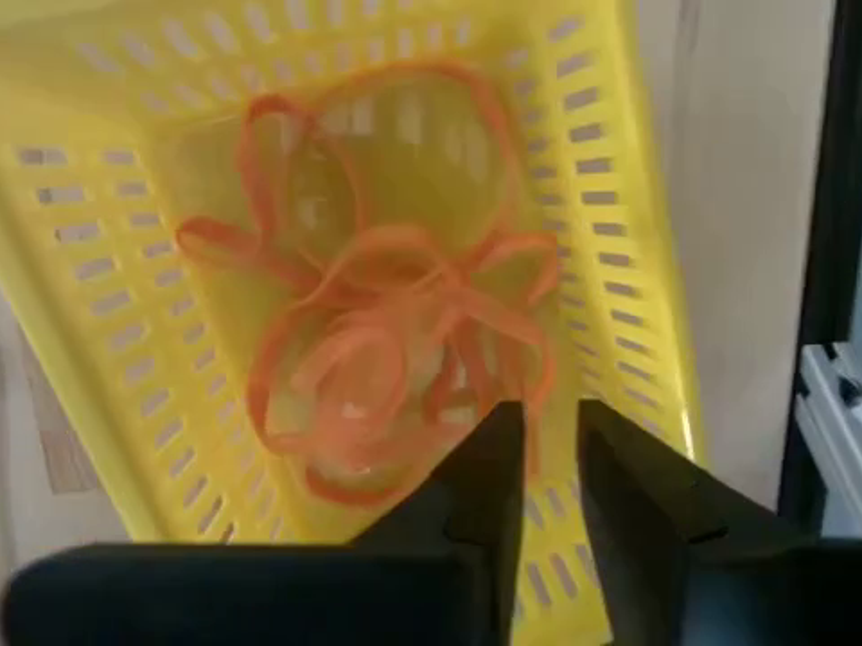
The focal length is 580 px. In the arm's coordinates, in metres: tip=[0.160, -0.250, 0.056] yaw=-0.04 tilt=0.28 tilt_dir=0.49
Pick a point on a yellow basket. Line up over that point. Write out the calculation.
Yellow basket: at (90, 90)
Spot straight below the gripper: (490, 353)
Offset right in the picture ~ -0.084 m
Offset up in the picture ~ 0.063 m
Picture right, in the arm's axes = (cos(yaw), sin(yaw)) = (cos(-0.04), sin(-0.04)) = (0.999, -0.040)
Picture up, in the arm's axes = (-sin(yaw), cos(yaw)) = (0.040, 0.999)
Move = offset right * picture right + offset up * picture up = -0.084 * (0.999, -0.040) + 0.063 * (0.040, 0.999) = (-0.081, 0.066) m
Goal = tip + move = (0.160, -0.250) + (-0.081, 0.066) = (0.079, -0.184) m
Distance to move = sqrt((-0.081)**2 + 0.066**2) = 0.104 m
Lined up before the move (within 0.02 m)? 0.104 >= 0.02, so no
